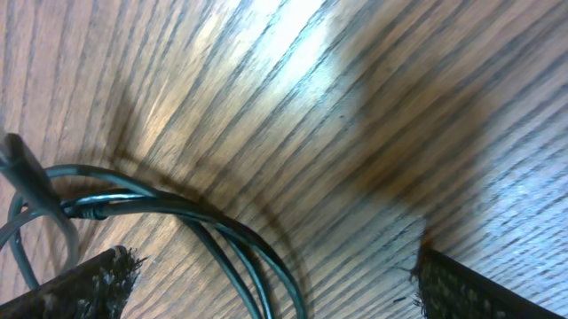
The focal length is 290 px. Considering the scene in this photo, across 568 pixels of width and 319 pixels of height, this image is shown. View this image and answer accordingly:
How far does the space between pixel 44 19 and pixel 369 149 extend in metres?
0.12

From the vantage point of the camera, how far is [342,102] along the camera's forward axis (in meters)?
0.08

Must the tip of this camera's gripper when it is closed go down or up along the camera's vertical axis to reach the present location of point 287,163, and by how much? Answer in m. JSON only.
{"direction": "up", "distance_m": 0.033}

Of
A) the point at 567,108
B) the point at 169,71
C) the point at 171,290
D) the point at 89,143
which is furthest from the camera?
the point at 171,290

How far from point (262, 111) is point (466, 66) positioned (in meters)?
0.06

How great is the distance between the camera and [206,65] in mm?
91

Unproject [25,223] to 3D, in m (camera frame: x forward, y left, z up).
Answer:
(0.143, 0.129, -0.033)

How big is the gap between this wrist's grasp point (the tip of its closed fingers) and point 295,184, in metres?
0.03

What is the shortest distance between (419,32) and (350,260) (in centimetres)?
7.6

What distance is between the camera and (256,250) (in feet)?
0.36

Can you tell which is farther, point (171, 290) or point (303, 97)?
point (171, 290)

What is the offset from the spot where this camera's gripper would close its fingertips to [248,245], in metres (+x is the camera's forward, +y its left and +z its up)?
(0.013, 0.012, 0.002)

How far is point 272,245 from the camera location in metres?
0.11

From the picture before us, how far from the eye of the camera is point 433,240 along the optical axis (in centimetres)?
9.2

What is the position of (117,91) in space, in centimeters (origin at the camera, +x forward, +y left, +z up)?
(10.4, 6.0, 2.4)

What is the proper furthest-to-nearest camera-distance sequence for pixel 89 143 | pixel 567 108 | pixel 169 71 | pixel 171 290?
pixel 171 290 > pixel 89 143 > pixel 169 71 > pixel 567 108

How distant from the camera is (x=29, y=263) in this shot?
0.16m

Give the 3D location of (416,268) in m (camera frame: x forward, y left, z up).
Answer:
(0.097, -0.046, -0.037)

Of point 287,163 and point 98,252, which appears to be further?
point 98,252

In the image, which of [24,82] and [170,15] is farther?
[24,82]

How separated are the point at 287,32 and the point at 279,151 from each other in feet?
0.12

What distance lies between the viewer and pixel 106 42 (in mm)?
98

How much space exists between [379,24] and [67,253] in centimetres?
17.6

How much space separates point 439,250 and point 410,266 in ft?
0.04

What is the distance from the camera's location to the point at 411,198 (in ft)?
0.29

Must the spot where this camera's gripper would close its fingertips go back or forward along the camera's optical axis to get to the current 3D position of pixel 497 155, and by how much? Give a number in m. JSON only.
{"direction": "back", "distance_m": 0.017}

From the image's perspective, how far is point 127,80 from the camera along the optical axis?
3.97 inches
